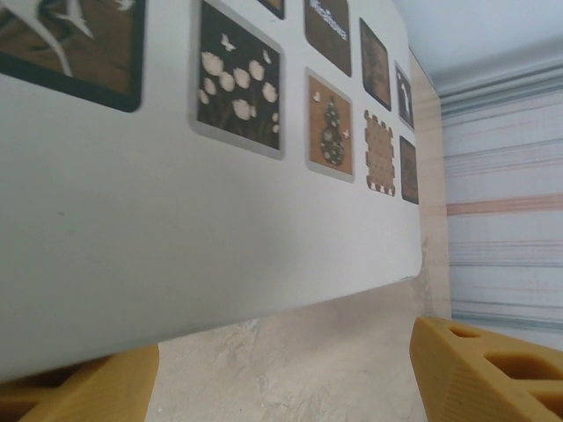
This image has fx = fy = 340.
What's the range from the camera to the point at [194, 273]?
Roughly 7.8 centimetres.
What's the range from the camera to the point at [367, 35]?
Roughly 17.5 centimetres.
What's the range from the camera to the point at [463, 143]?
Roughly 74.8 centimetres.
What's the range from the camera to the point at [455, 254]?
Roughly 72.3 centimetres.
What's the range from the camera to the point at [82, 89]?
Roughly 6.2 centimetres.
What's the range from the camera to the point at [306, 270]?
Roughly 11.4 centimetres.
